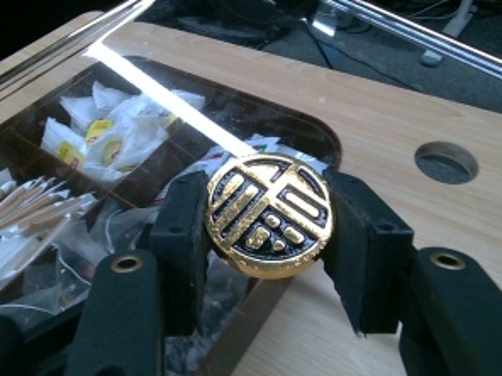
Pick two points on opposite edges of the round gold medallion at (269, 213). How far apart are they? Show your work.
Physical size ≈ 3.2 cm
Edge pixels: (269, 154), (269, 276)
Size in pixels = 276 - 154 = 122 px
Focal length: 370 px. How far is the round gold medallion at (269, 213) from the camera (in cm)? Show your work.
Distance = focal length * physical size / size in pixels = 370 * 3.2 / 122 = 9.7 cm
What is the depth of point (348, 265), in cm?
8.2
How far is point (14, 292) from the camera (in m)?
0.214
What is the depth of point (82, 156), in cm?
29.8
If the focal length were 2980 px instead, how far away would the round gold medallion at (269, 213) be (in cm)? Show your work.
Distance = focal length * physical size / size in pixels = 2980 * 3.2 / 122 = 78.2 cm
